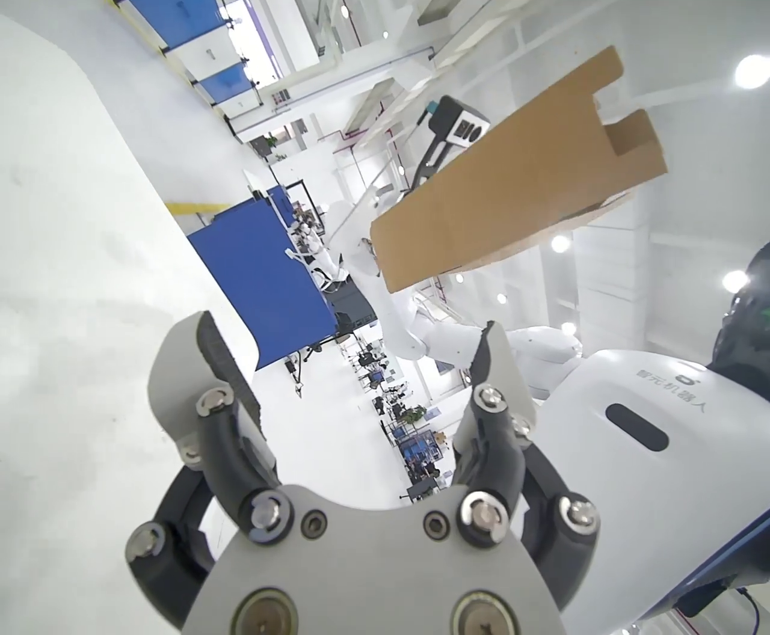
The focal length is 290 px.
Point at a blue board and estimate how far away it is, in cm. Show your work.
Position in the image: (274, 294)
Opposite edges: (226, 211), (300, 349)
Apparent span = √((300 − 226)² + (349 − 211)²) = 157 px
Actual span ≈ 61.9 cm
Distance = focal length × actual span ÷ apparent span = 290 × 61.9 ÷ 157 = 114.3 cm
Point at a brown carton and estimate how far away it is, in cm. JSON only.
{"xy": [495, 181], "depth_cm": 20.5}
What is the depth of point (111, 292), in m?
0.30
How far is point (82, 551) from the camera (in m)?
0.17
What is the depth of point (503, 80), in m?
4.92
